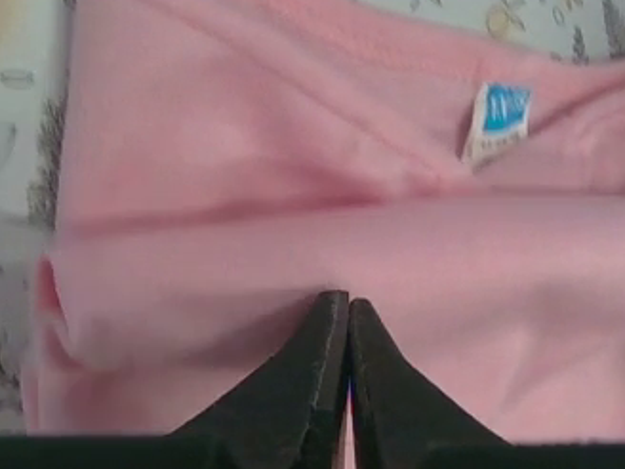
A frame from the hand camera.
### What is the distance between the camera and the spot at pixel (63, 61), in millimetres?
Around 148 mm

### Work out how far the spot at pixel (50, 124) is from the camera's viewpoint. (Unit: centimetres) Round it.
Around 15 cm

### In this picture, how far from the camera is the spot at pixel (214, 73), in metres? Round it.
Around 0.16 m

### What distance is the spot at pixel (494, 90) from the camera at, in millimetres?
Around 207 mm

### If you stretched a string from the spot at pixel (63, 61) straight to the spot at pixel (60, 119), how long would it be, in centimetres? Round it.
Around 1 cm

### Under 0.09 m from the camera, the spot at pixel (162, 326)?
No

